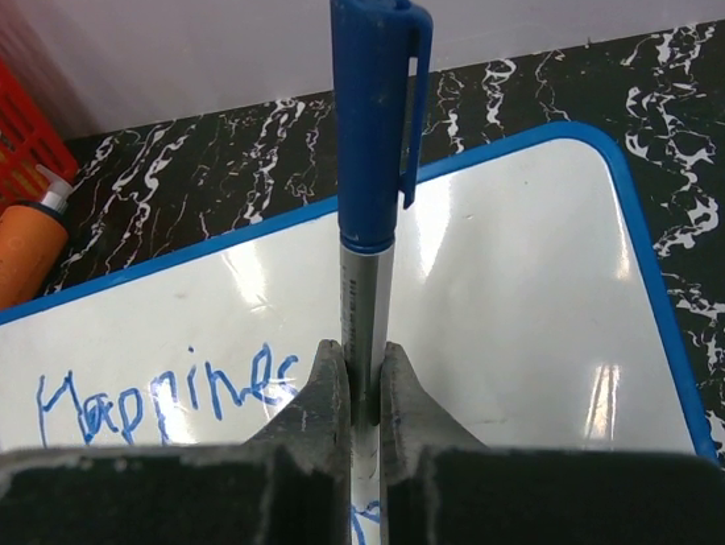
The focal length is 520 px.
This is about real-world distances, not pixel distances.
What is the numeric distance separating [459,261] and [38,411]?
7.48 inches

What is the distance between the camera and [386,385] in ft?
0.361

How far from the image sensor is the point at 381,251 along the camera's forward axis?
0.094 m

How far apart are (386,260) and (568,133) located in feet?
0.361

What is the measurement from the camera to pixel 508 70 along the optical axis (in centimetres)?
45.7

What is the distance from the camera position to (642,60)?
410mm

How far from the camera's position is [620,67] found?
0.412 metres

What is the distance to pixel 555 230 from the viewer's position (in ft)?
0.551

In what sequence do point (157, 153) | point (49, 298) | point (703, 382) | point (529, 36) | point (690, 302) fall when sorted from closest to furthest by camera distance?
point (49, 298), point (703, 382), point (690, 302), point (529, 36), point (157, 153)

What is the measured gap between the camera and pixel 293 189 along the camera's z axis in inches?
17.79

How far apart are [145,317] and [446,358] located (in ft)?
0.409

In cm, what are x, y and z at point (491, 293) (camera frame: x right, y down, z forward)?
(4.2, 0.7, 16.6)

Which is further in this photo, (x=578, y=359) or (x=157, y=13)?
(x=157, y=13)

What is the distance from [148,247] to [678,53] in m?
0.470

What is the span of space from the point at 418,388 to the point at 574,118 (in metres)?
0.355

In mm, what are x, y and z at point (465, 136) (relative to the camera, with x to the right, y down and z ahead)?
(84, -110, 421)

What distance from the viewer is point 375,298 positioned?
103mm

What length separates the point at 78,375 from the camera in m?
0.217

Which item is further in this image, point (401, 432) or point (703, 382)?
point (703, 382)

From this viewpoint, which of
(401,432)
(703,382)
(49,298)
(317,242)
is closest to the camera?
(401,432)

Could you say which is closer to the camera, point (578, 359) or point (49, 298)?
point (578, 359)

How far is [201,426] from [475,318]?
0.382ft

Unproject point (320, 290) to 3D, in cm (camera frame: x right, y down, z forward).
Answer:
(-1.5, 0.7, 18.5)
